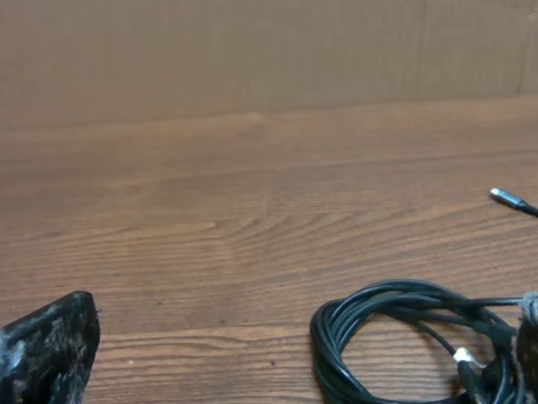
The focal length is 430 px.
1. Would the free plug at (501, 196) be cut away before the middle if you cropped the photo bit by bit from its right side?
yes
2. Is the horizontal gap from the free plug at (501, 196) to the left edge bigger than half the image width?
yes
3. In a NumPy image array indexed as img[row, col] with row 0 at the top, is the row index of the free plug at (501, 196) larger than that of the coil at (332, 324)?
no
